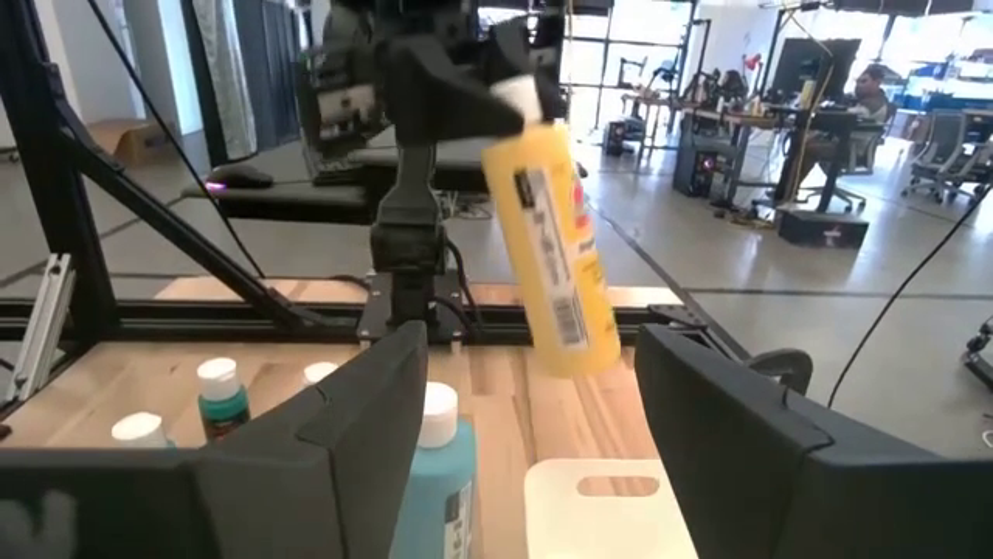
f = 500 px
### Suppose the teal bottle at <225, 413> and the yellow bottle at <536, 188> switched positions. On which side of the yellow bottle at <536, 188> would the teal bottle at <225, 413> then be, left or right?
right

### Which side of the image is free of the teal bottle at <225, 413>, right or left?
right

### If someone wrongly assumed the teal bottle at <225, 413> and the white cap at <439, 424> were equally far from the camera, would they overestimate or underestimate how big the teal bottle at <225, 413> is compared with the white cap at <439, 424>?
underestimate

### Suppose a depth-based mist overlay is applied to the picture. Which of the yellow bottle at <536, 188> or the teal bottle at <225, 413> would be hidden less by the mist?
the yellow bottle

